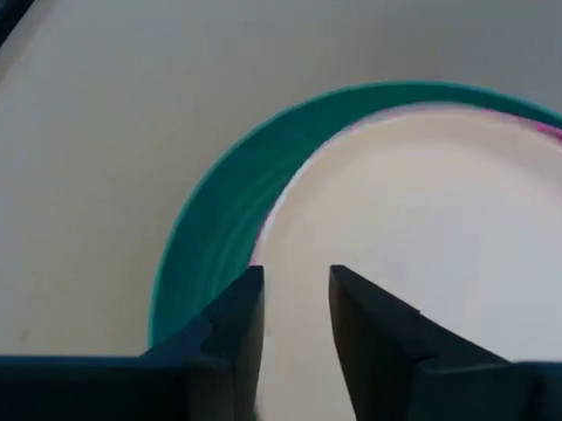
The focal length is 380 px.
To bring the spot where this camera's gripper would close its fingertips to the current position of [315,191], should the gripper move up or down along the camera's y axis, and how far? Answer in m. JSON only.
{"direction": "up", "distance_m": 0.029}

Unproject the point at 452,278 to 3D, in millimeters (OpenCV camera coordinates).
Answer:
(78, 31, 176)

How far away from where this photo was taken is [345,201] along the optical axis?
0.179m

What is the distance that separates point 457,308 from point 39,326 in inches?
8.80

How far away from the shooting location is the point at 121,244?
0.746 feet

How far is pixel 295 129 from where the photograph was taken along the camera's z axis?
8.33 inches

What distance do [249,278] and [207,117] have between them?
7.57 inches

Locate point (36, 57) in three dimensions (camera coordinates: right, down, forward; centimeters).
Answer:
(-19.8, -12.4, 29.4)

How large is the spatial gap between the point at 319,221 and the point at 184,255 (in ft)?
0.228

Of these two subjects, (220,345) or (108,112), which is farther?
(108,112)

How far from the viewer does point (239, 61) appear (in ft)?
0.916

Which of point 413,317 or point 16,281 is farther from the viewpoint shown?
point 16,281

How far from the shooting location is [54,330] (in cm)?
20.9

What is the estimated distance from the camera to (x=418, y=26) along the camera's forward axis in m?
0.283

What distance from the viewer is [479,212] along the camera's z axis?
180 millimetres

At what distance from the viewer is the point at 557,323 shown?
0.169m

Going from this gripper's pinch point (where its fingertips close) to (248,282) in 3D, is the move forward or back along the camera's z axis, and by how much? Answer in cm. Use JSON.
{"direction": "back", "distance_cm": 1.9}

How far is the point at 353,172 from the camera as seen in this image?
0.593ft

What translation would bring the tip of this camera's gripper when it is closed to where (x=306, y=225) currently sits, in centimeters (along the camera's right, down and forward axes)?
(0.7, -1.3, 6.6)

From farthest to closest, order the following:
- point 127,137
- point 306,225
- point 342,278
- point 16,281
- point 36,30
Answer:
point 36,30 > point 127,137 > point 16,281 > point 306,225 > point 342,278

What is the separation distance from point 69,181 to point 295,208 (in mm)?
166

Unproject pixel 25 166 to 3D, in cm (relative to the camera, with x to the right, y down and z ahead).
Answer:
(-17.9, -3.1, 25.3)

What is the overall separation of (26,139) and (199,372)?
0.969 ft

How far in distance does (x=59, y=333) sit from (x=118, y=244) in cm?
6.0

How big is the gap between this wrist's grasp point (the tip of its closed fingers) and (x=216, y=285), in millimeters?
91

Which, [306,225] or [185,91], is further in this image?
[185,91]

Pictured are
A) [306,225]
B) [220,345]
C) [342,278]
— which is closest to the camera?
[220,345]
